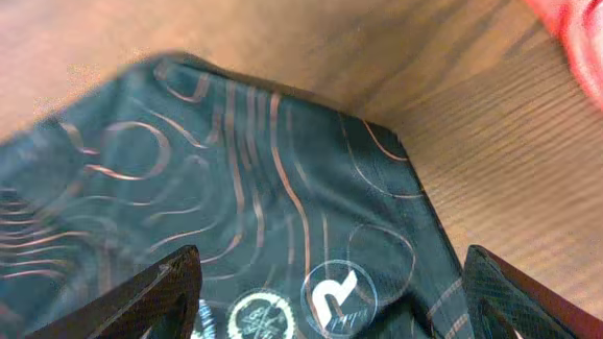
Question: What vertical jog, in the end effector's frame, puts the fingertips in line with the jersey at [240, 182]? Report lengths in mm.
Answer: Down by 40 mm.

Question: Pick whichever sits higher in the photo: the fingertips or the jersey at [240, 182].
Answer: The jersey at [240, 182].

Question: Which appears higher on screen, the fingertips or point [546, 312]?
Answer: The fingertips.

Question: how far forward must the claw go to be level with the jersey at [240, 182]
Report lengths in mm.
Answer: Roughly 120 mm.

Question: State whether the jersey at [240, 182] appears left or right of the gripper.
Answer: Left.

